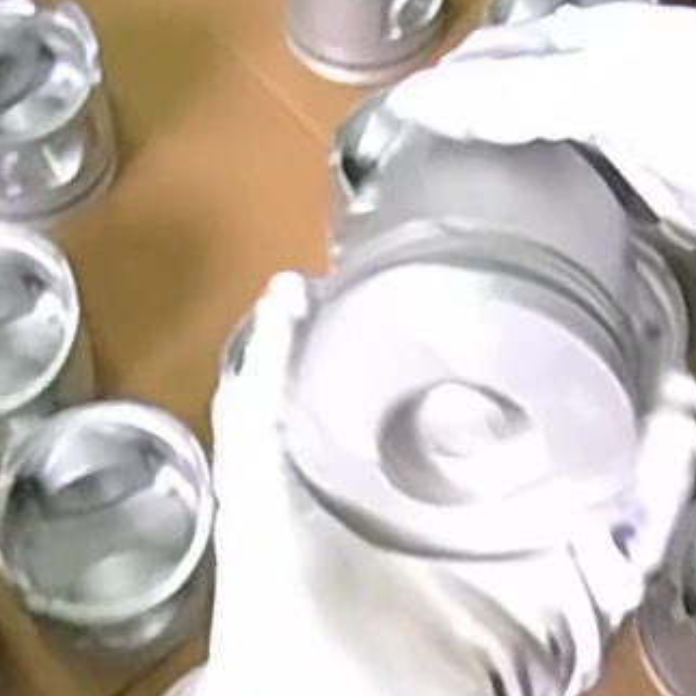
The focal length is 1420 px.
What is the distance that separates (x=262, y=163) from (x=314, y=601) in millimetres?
444

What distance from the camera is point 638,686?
2.179 ft

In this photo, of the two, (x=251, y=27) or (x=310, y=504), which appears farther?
(x=251, y=27)

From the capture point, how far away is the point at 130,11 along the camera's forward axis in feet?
2.709

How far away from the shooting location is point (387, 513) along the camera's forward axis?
15.54 inches

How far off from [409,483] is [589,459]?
5.3 cm

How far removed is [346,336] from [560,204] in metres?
0.075

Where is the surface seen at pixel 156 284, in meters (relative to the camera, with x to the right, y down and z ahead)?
(-0.100, -0.034, 0.744)

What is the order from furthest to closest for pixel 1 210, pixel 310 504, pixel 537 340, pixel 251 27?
1. pixel 251 27
2. pixel 1 210
3. pixel 310 504
4. pixel 537 340

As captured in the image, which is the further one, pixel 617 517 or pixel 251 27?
pixel 251 27

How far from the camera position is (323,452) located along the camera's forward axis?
15.26 inches

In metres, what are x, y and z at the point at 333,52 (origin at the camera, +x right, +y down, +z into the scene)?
(-0.008, -0.166, 0.791)

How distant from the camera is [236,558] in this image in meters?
0.382

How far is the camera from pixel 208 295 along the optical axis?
2.420 ft

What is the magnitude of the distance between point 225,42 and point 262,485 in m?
0.478

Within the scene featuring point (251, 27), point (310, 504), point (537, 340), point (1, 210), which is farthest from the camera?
point (251, 27)

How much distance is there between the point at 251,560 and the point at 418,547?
4.8 cm

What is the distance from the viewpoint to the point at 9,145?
2.257 ft

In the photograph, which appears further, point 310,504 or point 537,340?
point 310,504

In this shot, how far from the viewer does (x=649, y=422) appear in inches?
14.62

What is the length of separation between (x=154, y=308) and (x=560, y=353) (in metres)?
0.408

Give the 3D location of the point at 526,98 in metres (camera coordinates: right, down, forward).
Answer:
(0.050, -0.070, 0.395)

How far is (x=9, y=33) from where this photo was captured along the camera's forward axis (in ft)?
2.384
